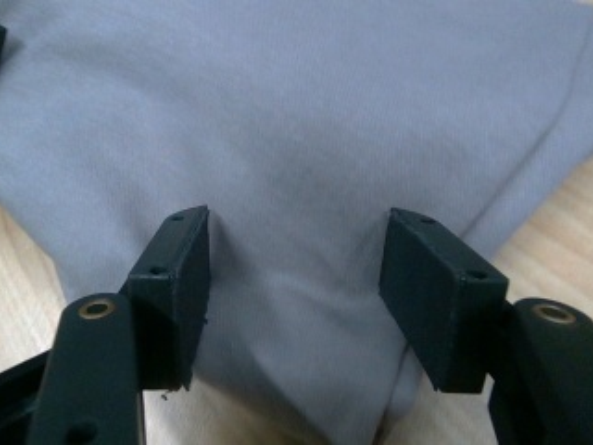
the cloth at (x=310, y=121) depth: 106 millimeters.
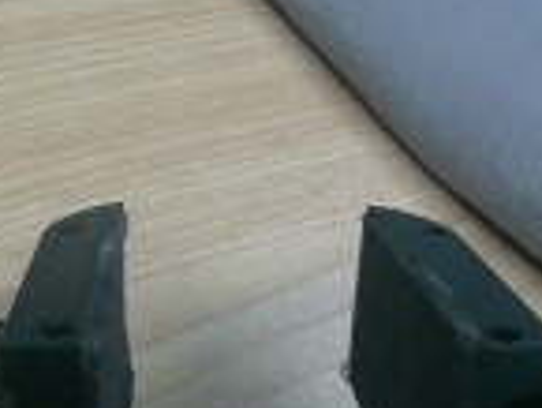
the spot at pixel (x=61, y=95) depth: 153 millimeters.
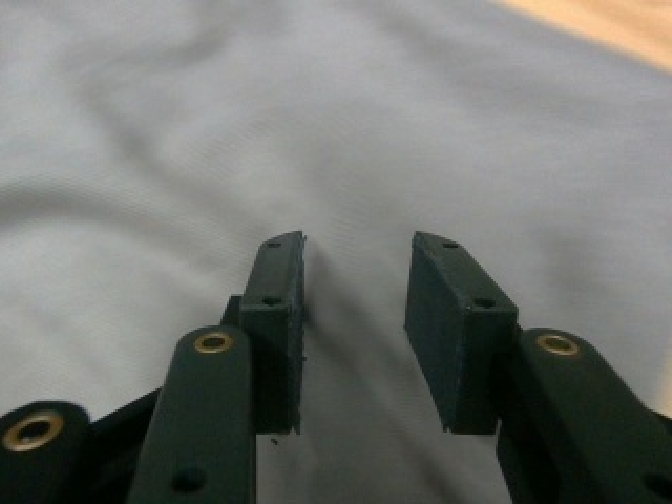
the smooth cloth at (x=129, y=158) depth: 137 millimeters.
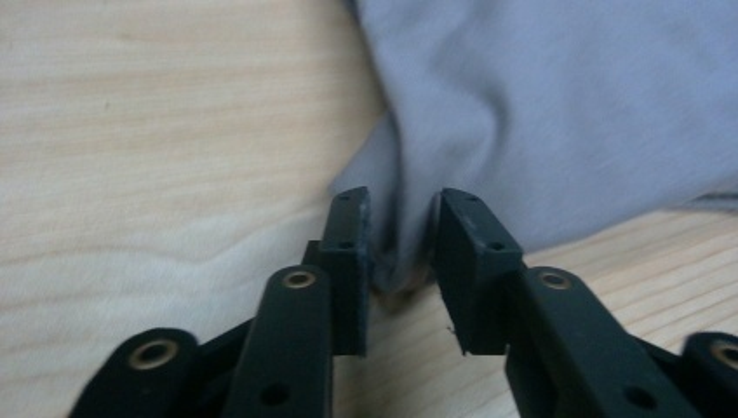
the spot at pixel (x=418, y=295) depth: 101 millimeters.
